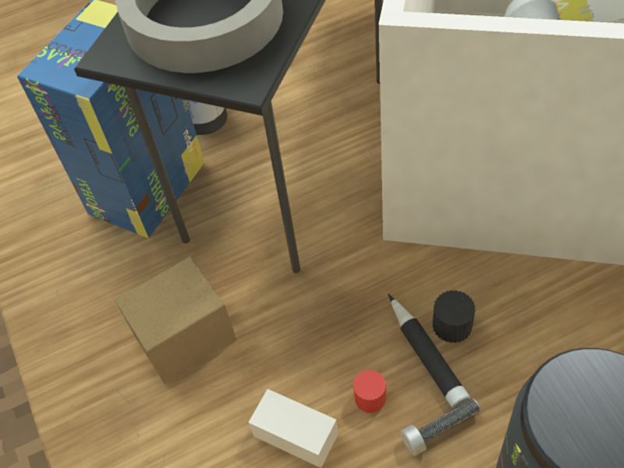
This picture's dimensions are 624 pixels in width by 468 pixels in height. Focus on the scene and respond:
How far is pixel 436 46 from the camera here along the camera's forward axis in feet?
1.555

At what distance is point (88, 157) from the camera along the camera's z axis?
1.975 ft

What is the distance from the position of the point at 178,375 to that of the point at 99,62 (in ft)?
0.777

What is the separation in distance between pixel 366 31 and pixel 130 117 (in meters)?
0.307

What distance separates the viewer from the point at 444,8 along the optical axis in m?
0.800

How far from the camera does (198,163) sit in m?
0.701

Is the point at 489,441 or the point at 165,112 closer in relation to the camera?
the point at 489,441

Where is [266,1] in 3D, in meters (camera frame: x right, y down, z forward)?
(-0.027, -0.136, 0.463)

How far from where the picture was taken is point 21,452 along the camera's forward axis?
1.208 metres

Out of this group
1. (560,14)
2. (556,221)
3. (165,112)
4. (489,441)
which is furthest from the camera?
(560,14)

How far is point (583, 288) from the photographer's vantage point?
604 millimetres

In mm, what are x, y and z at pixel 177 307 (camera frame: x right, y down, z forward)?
(-95, 52, 562)

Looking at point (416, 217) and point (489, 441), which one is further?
point (416, 217)

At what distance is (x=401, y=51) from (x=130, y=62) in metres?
0.164

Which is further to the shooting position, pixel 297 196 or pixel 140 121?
pixel 297 196

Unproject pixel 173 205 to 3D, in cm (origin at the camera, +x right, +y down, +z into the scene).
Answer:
(-10.8, -2.2, 61.9)

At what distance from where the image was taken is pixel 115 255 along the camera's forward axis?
0.660 metres

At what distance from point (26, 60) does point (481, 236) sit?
1.650 feet

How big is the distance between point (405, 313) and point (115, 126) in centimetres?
25.2

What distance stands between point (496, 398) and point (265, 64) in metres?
0.282

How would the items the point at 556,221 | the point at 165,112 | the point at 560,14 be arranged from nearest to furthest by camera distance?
1. the point at 556,221
2. the point at 165,112
3. the point at 560,14

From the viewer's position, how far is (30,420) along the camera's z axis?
1238 mm

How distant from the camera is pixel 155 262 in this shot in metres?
0.652
